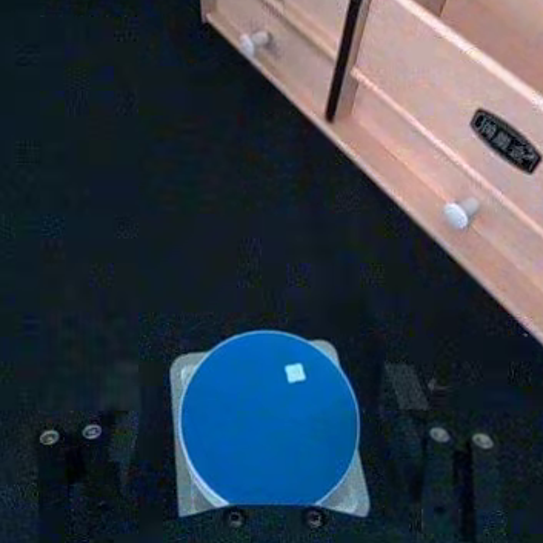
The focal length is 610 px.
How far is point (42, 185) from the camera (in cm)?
29.0
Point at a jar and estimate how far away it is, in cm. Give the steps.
Pixel: (269, 417)
Edge pixels: (172, 431), (361, 421)
Apparent size = √((361 − 172)² + (431 − 421)²) = 189 px
Real size ≈ 5.6 cm
Distance from the camera = focal length × real size ÷ apparent size = 610 × 5.6 ÷ 189 = 18.1 cm
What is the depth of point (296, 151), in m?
0.31
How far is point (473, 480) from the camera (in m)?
0.12
